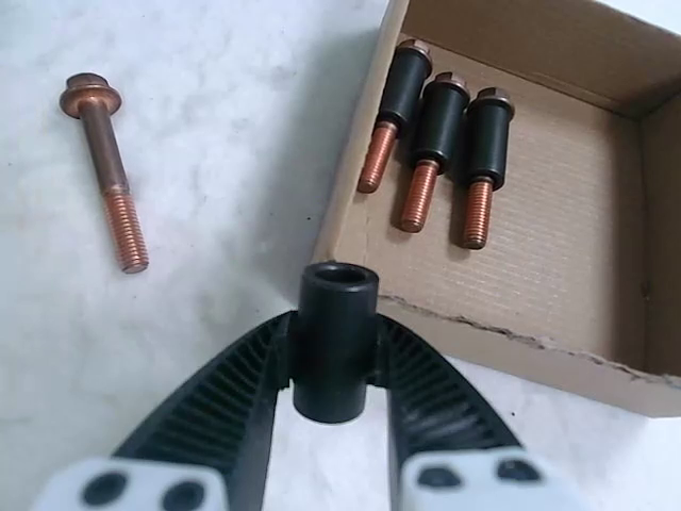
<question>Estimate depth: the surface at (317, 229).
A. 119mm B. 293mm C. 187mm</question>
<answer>C.</answer>
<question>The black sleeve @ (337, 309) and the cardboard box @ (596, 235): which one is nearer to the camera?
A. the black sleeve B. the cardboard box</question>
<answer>A.</answer>
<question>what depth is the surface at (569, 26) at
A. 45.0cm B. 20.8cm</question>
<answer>B.</answer>
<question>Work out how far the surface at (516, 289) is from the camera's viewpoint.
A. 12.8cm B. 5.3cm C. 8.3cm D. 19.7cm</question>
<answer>D.</answer>
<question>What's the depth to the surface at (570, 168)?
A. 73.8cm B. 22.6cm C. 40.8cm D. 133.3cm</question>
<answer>B.</answer>
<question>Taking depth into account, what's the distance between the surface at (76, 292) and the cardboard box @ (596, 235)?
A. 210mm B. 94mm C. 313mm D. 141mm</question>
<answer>A.</answer>
